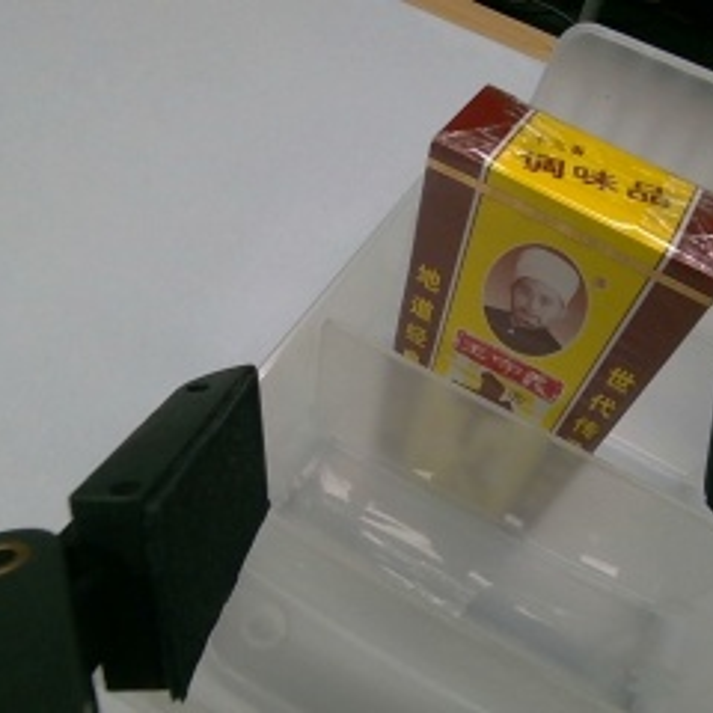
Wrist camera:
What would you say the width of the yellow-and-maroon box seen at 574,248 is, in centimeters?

6.0 centimeters.

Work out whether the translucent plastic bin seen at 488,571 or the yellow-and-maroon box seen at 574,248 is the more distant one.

The translucent plastic bin.

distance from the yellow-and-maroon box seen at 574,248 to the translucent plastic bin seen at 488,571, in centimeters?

11.9 centimeters.

